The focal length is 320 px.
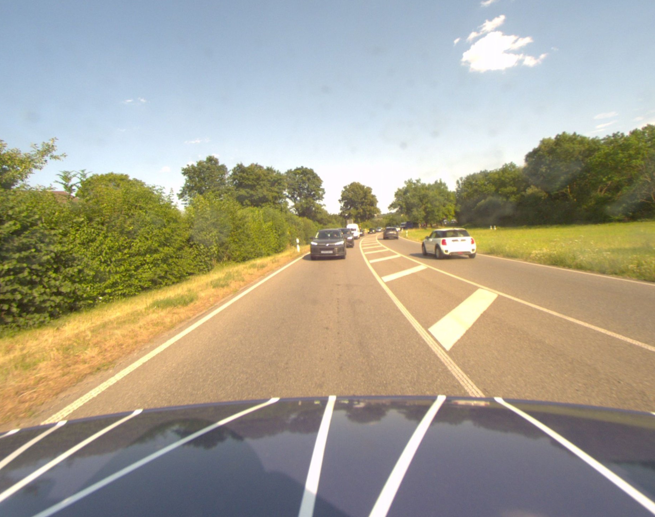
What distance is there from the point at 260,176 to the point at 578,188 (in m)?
59.6

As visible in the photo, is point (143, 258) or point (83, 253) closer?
point (83, 253)

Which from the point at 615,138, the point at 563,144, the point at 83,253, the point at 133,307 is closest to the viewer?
the point at 83,253

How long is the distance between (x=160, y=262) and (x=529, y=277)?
11.1m

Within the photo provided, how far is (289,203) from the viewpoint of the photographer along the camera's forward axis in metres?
72.0

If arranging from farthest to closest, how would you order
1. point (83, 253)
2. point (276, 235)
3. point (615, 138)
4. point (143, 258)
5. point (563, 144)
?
point (563, 144) > point (615, 138) > point (276, 235) > point (143, 258) > point (83, 253)

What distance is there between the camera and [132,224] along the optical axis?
891 cm

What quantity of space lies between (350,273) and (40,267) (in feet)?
28.9

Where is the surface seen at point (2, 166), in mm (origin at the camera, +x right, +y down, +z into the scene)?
(-8033, -2291, 7969)

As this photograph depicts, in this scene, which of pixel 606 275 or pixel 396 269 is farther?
pixel 396 269

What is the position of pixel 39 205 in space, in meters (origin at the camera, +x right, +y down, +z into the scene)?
(-6.53, -1.21, 7.36)

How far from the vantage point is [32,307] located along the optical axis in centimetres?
584

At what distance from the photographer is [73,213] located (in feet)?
24.5

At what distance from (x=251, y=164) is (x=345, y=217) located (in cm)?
2498

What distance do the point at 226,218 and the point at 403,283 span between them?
33.5 feet

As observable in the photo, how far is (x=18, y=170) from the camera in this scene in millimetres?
8307

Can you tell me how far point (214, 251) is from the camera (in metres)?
14.5

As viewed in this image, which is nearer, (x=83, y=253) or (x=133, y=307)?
(x=83, y=253)

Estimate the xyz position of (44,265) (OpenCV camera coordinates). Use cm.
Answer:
(-524, 12, 610)

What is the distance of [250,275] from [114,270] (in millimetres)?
4767

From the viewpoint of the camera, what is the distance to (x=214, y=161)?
202 ft

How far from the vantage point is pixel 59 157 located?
29.0 ft

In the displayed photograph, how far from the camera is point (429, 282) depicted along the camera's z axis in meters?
9.72
